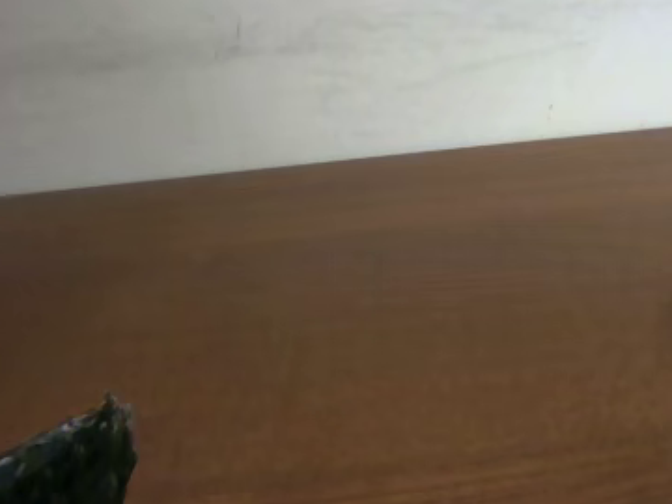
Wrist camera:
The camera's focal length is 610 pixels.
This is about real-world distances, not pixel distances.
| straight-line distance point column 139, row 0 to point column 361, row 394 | 16.9 inches |
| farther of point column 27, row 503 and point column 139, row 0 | point column 139, row 0 |
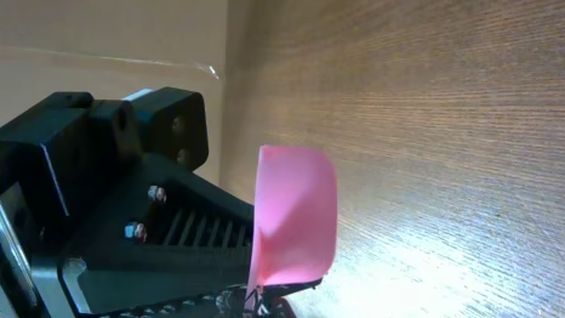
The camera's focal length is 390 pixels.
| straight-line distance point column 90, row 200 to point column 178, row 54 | 28.2 inches |
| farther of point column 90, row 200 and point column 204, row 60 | point column 204, row 60 |
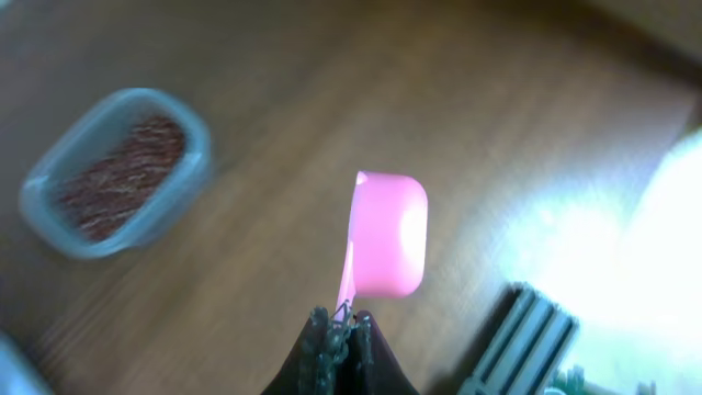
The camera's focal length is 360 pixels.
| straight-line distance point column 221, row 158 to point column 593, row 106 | 17.4 inches |
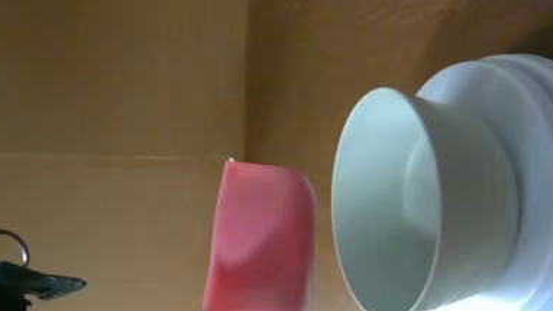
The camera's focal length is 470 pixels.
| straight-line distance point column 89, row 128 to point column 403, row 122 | 33.8 inches |
